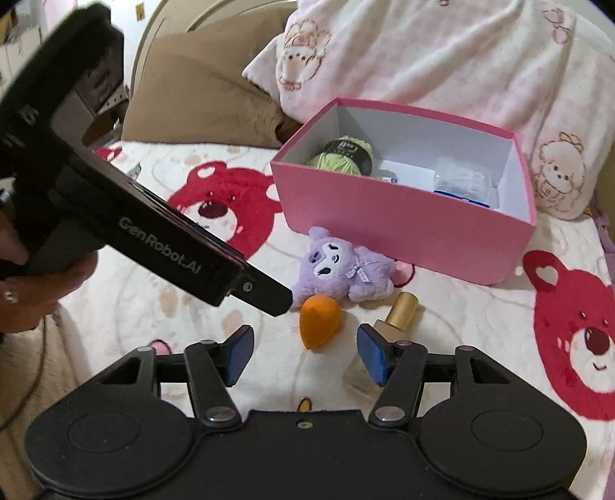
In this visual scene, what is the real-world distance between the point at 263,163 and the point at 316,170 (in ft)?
0.79

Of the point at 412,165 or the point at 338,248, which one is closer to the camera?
the point at 338,248

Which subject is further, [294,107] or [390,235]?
[294,107]

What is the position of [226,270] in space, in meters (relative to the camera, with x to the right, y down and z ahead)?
(-0.029, 0.001, 0.105)

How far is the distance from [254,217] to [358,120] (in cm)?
22.8

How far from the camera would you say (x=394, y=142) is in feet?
1.35

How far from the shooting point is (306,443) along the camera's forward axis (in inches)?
1.96

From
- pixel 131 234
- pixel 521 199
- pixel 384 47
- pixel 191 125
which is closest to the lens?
pixel 131 234

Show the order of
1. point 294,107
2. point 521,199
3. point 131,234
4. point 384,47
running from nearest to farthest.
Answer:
point 131,234, point 521,199, point 384,47, point 294,107

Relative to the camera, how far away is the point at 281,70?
428mm

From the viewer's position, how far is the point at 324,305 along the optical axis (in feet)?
0.87

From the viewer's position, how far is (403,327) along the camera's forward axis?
25.8cm

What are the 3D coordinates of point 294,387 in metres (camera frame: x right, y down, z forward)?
(-0.010, 0.111, 0.248)

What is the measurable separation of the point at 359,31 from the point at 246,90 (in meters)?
0.25

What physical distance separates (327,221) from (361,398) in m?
0.20

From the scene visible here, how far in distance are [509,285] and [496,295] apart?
0.03 meters

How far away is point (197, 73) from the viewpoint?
51.3 cm

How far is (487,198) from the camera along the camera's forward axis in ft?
1.13

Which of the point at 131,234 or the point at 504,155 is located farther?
the point at 504,155

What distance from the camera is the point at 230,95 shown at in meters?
0.50

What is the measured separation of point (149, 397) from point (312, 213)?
0.29m

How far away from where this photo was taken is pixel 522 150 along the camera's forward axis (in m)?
0.31

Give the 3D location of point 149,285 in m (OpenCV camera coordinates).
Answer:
(-0.205, 0.024, 0.338)
